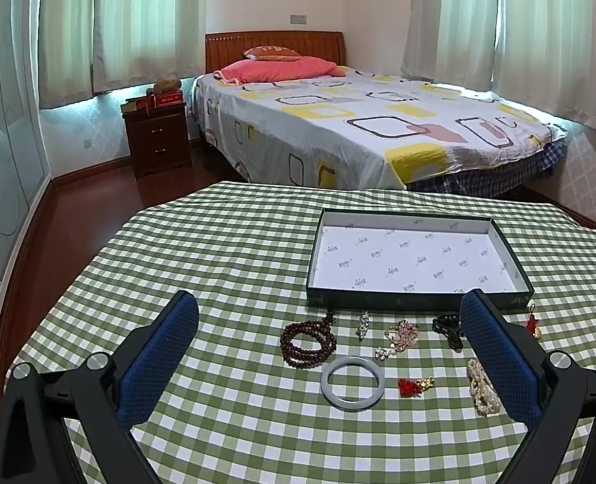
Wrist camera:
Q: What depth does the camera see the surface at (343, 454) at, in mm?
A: The depth is 255 mm.
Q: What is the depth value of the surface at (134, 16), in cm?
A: The depth is 166.0 cm.
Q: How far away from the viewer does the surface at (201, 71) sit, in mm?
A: Roughly 2101 mm from the viewpoint.
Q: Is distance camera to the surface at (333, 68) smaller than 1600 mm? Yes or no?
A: no
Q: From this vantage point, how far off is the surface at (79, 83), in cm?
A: Estimated at 165.1 cm.
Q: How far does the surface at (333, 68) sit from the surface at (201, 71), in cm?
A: About 104.3 cm.
